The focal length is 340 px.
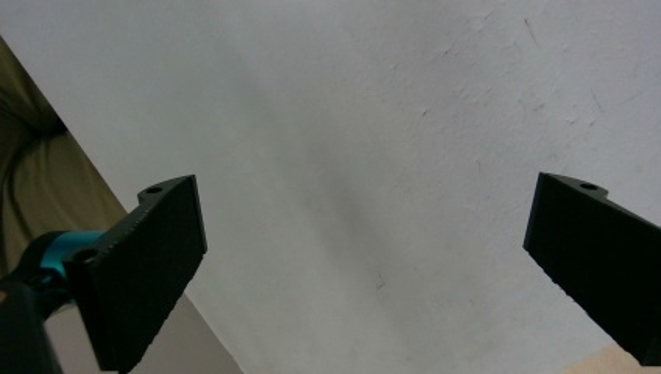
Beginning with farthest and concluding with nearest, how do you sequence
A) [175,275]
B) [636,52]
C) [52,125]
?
[52,125], [636,52], [175,275]

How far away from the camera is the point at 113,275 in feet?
0.20

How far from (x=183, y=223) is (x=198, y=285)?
0.12 metres

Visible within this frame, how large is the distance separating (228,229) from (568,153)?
0.19 metres

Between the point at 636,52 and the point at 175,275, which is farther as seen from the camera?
the point at 636,52

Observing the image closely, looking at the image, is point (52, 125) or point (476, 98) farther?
point (52, 125)

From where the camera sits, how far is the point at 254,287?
0.20 meters

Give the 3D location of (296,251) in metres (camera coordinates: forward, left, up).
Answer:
(0.192, 0.019, -0.037)

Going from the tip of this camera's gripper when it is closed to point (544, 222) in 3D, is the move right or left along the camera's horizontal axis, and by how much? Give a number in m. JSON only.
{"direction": "right", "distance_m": 0.049}

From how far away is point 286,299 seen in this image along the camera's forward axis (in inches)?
7.71

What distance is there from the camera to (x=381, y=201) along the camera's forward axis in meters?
0.19

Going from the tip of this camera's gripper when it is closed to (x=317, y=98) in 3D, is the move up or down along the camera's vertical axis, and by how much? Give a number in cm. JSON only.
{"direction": "up", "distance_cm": 5.4}

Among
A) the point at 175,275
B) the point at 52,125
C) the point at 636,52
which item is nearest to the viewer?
the point at 175,275

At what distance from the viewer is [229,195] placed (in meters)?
0.19

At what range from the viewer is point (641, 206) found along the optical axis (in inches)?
7.37

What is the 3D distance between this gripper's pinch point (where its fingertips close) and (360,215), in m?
0.08

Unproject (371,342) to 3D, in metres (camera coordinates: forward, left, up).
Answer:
(0.198, -0.025, -0.091)

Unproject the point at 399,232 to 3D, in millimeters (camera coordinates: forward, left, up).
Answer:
(190, -39, -26)

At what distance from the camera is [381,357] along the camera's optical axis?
7.85 inches

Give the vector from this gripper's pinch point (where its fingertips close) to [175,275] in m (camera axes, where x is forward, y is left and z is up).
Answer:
(-0.029, 0.047, -0.015)

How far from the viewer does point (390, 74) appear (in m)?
0.18

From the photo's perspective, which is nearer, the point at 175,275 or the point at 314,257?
the point at 175,275

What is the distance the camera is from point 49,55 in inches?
7.10

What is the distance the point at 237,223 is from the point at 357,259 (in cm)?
7.1

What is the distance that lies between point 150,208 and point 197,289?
13.7cm

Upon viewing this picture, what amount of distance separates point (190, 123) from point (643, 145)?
0.808ft

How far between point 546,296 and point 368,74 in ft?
0.53
